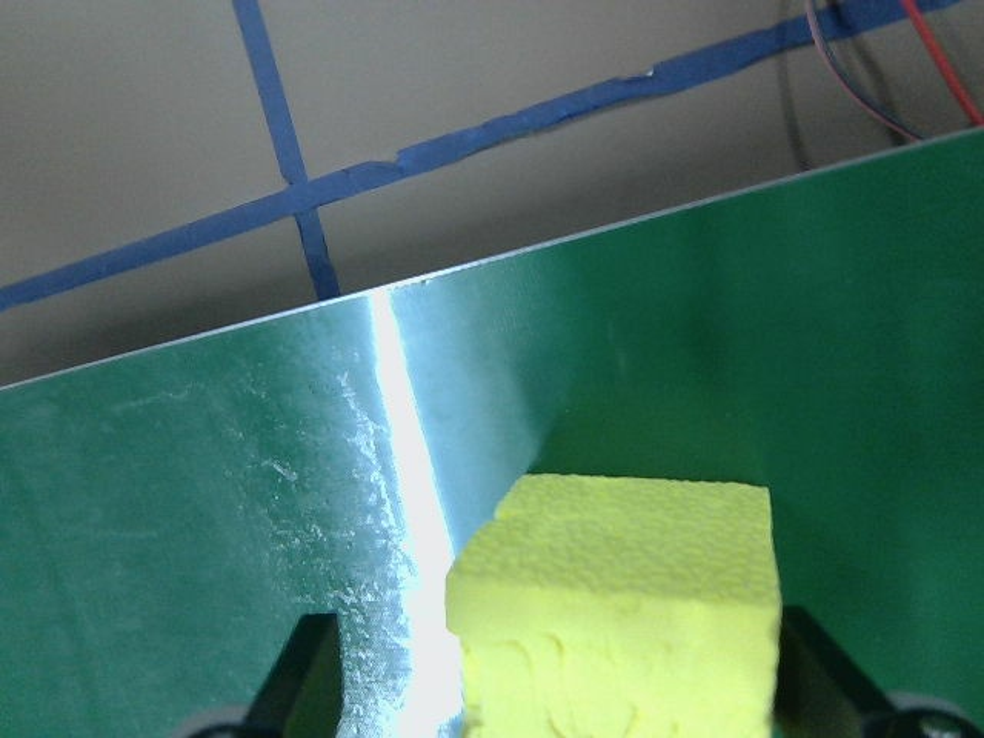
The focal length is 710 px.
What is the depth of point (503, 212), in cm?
24.3
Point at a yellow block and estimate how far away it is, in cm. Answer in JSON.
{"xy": [612, 603], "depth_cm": 12.5}
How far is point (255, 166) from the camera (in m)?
0.269
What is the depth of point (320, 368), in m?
0.195
